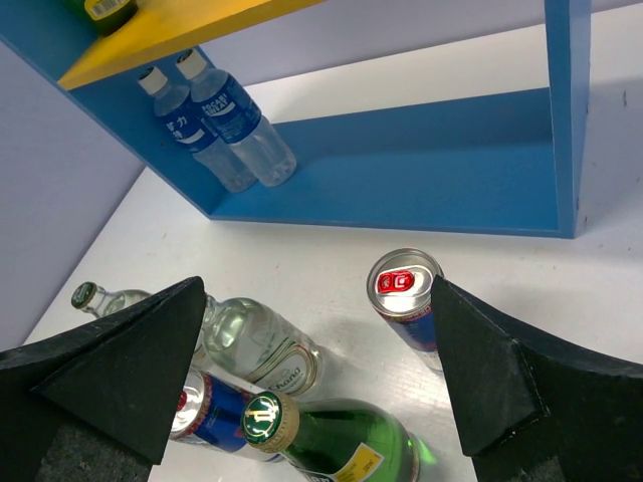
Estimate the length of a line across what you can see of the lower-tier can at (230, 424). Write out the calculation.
True span ≈ 4.7 cm
Edge pixels: (224, 451), (239, 390)
Span in the image = sqrt((239 - 224)^2 + (451 - 390)^2) = 63 px
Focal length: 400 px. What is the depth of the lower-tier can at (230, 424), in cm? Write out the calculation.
Depth = focal length * true span / span in the image = 400 * 4.7 / 63 = 29.8 cm
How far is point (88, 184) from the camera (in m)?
0.795
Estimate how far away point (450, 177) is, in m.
0.452
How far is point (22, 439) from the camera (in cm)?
6.5
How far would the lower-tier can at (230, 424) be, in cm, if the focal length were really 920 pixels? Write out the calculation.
Depth = focal length * true span / span in the image = 920 * 4.7 / 63 = 68.6 cm
